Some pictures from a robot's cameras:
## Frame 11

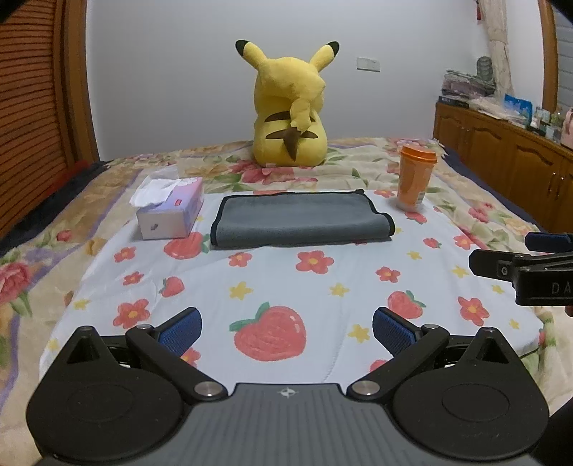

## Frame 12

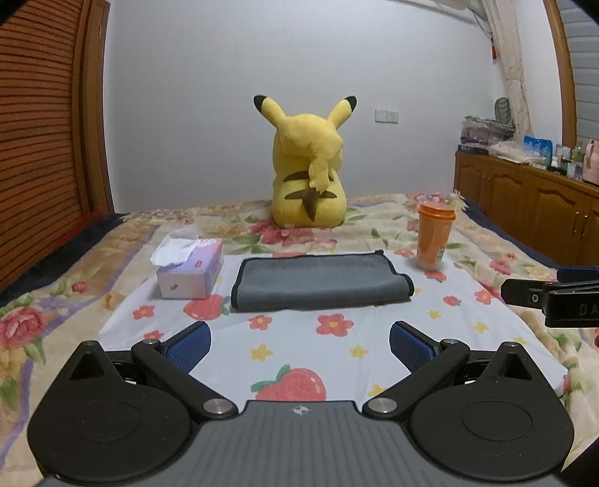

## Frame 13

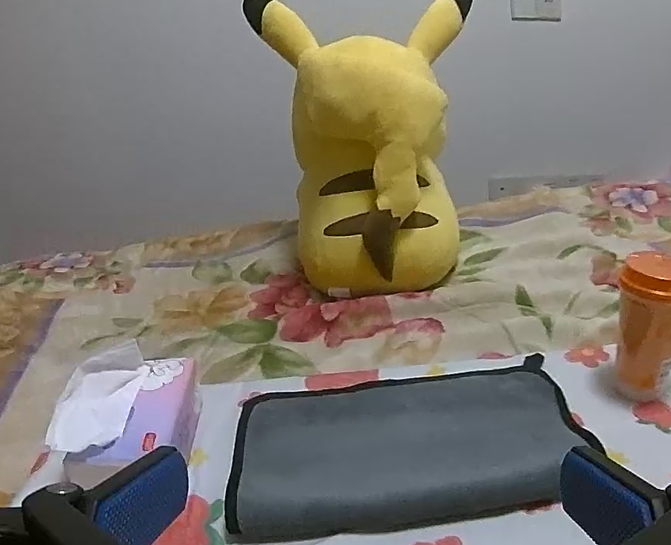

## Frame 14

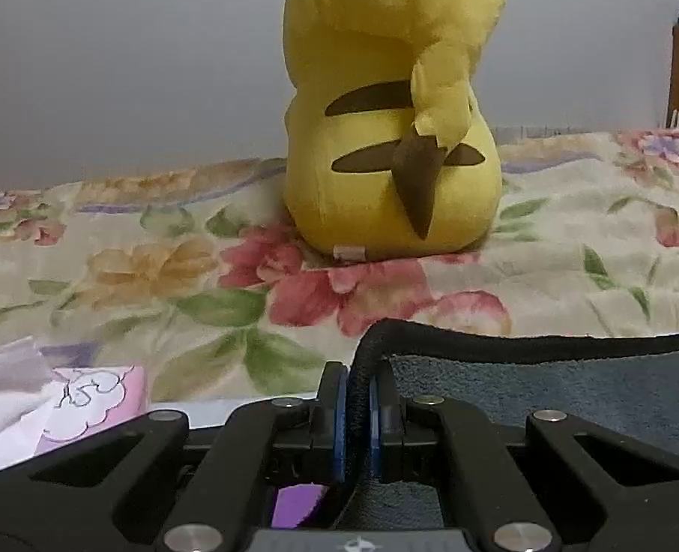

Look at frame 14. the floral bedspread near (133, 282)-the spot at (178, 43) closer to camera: floral bedspread near (133, 282)
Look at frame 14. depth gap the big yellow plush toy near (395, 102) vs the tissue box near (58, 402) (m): 0.259
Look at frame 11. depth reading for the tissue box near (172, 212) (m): 0.404
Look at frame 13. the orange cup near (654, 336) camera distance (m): 0.474
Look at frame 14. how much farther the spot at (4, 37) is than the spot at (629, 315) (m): 0.786
